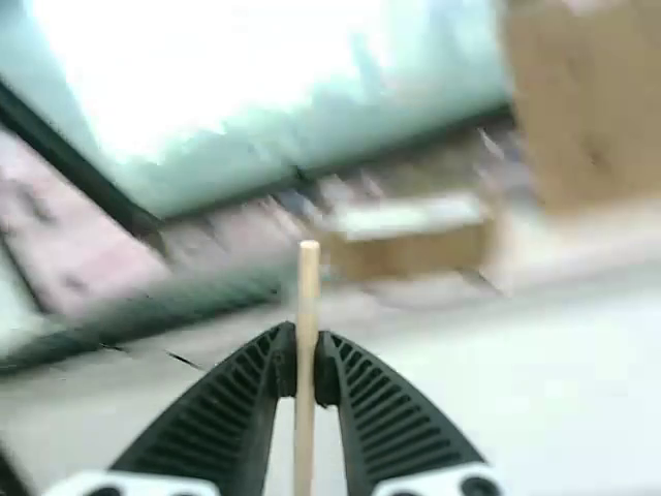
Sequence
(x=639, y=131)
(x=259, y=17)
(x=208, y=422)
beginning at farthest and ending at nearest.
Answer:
1. (x=259, y=17)
2. (x=639, y=131)
3. (x=208, y=422)

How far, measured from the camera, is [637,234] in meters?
0.360

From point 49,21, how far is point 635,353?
675mm

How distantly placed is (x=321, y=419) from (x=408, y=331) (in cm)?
14.0

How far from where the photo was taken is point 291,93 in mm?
509

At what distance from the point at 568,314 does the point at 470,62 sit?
0.857 feet

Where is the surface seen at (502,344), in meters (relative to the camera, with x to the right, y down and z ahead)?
(0.147, 0.089, 0.431)

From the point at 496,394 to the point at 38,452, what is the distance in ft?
1.865

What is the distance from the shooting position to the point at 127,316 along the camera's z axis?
0.483 metres

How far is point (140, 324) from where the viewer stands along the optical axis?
1.520ft

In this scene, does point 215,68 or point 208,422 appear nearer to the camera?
point 208,422

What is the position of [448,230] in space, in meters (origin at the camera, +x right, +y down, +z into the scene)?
(0.090, -0.015, 0.396)

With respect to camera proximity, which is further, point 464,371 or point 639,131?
point 464,371

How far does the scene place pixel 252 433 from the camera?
0.089 metres

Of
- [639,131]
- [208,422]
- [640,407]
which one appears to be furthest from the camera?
[640,407]

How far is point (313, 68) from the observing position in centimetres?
49.5

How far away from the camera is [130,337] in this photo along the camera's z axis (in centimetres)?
46.7

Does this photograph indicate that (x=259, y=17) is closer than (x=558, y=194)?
No

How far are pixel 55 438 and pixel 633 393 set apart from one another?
0.650 metres

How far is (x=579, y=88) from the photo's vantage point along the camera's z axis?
1.247 ft

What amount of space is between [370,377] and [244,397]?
0.093 feet

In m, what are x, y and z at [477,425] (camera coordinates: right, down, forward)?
(0.133, 0.175, 0.463)

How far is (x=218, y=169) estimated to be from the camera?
555mm
